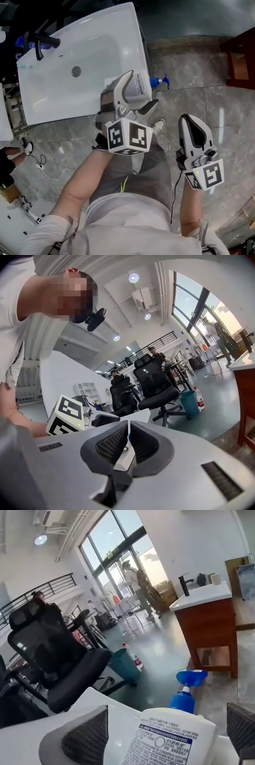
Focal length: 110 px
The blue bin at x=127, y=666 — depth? 1.03m.
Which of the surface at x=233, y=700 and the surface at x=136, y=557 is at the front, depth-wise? The surface at x=233, y=700.
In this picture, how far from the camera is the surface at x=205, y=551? 2.25m.
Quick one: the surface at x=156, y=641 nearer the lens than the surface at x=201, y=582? Yes.
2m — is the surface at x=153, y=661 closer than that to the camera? Yes.
